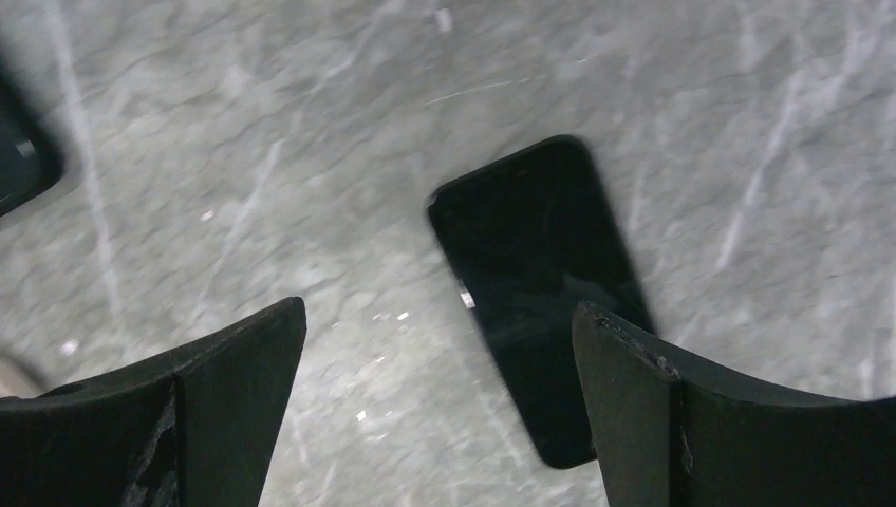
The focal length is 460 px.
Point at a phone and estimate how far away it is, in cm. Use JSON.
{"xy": [521, 216], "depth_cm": 18.9}
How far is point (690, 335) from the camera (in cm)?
20.8
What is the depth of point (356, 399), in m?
0.219
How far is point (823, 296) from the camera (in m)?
0.202
